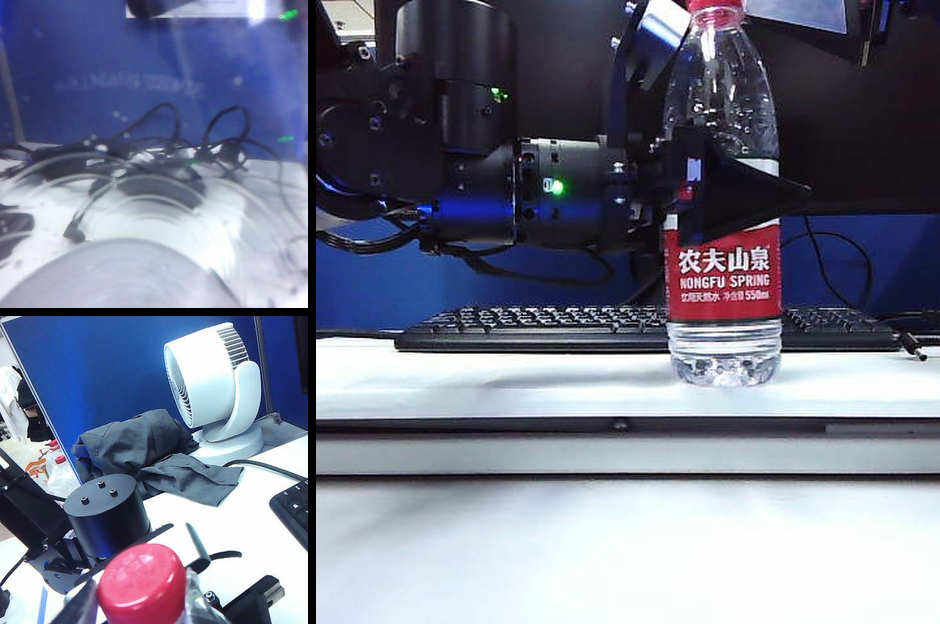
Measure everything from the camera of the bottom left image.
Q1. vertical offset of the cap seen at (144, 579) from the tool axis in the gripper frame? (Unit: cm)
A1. 0.3 up

